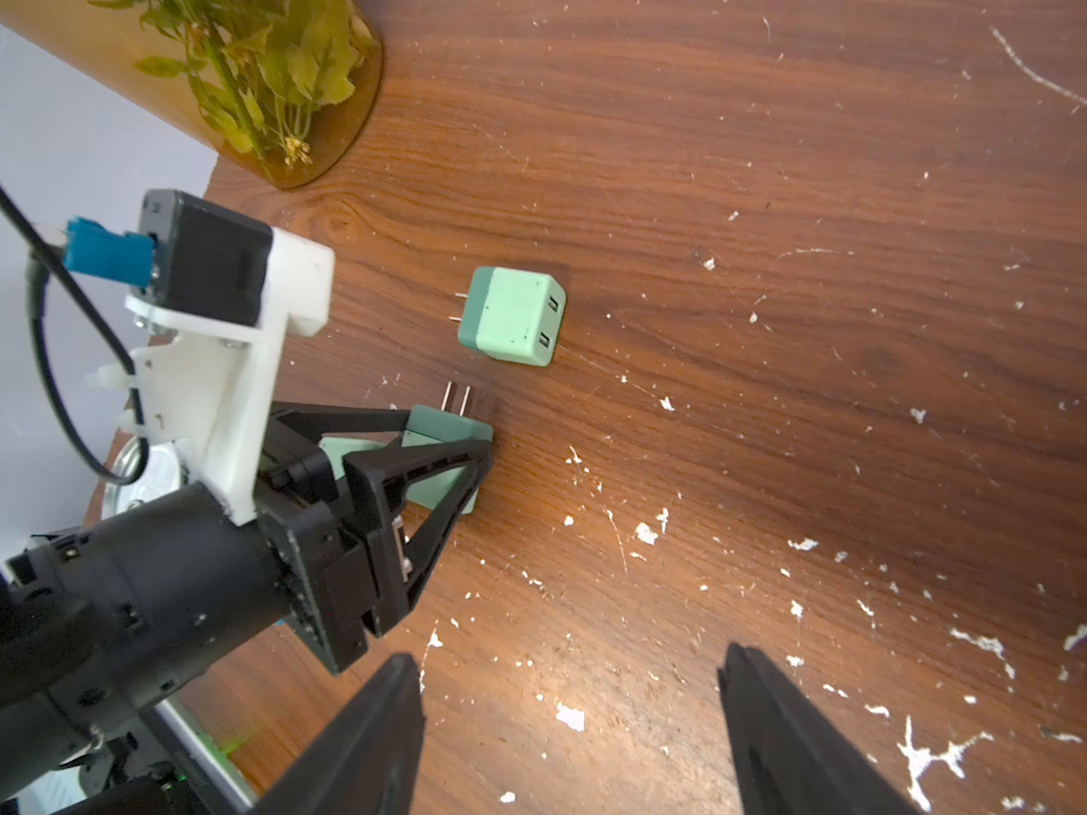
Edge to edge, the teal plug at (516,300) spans 5 cm.
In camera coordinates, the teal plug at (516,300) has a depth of 25 cm.
